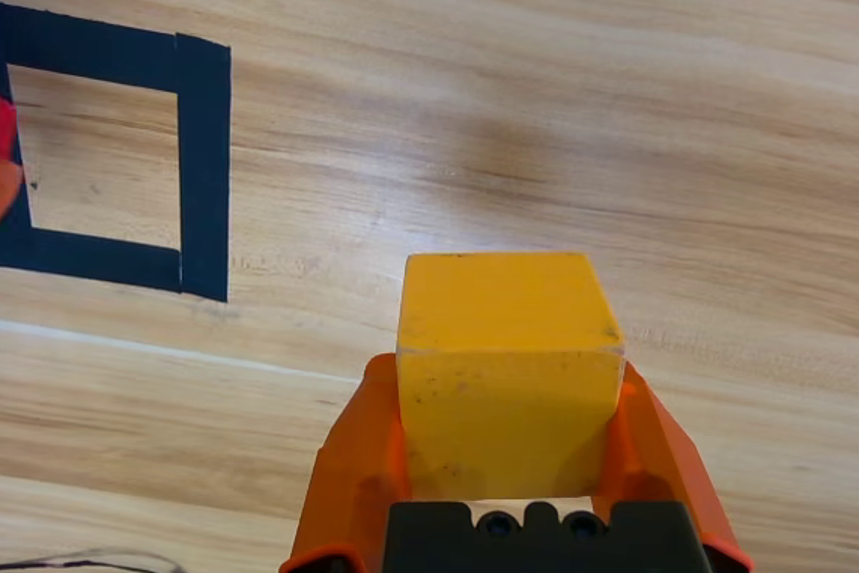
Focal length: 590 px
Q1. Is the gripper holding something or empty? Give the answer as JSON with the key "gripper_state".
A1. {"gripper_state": "holding something"}

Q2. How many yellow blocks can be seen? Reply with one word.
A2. One

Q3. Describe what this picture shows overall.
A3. An orange gripper with a black base is holding a yellow block above a light wood-grain surface. To the upper left, dark tape outlines a square on the surface, and part of a red and orange object shows at the left edge. A thin dark wire is visible in the bottom left corner.

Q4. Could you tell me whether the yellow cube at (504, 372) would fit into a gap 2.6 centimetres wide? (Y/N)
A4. N

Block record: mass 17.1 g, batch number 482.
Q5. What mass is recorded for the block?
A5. 17.1 g

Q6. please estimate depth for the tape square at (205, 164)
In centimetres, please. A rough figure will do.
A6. Close to 23 centimetres.

